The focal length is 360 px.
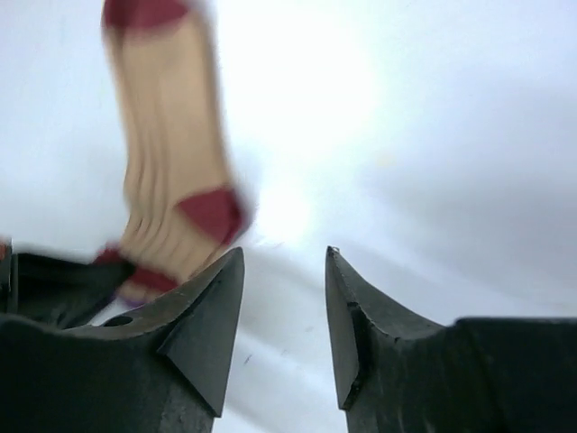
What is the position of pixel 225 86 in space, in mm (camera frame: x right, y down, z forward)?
(-48, -88, 241)

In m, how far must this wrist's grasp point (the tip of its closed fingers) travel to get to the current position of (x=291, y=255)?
0.105

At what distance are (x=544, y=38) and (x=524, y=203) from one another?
3.44 inches

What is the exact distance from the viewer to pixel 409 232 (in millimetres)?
225

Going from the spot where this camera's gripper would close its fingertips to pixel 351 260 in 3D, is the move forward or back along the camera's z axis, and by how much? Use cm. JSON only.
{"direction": "forward", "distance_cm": 9.1}

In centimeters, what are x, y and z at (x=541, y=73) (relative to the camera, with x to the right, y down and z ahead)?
(13.0, -7.5, 18.6)

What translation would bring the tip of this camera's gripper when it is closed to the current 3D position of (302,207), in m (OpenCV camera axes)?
(0.010, -0.023, 0.094)

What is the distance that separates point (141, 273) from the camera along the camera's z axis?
272 mm

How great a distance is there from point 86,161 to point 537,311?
34.7 centimetres

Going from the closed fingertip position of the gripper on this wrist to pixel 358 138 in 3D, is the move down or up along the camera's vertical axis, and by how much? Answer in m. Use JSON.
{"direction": "up", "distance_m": 0.066}

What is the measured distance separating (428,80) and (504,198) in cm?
8.1

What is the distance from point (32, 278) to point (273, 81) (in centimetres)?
19.2

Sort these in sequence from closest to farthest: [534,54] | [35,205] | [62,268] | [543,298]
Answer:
[534,54] < [543,298] < [62,268] < [35,205]

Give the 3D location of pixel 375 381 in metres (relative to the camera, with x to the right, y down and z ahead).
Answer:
(0.013, 0.027, 0.057)

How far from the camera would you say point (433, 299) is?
0.751ft

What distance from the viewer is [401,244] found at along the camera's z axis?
0.228m

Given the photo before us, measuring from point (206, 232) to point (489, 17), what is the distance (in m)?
0.224

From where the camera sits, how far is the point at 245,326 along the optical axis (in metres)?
0.279

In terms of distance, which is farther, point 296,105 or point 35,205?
point 35,205

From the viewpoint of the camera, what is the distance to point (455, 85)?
0.199m

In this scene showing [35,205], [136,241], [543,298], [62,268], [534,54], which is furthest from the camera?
[35,205]

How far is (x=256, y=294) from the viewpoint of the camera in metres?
0.269

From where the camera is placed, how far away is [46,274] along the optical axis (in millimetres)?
221

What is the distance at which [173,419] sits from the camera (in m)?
0.075

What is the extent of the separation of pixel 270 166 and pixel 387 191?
3.13 inches

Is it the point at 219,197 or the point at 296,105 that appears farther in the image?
the point at 219,197

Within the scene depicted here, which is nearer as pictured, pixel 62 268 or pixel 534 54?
pixel 534 54
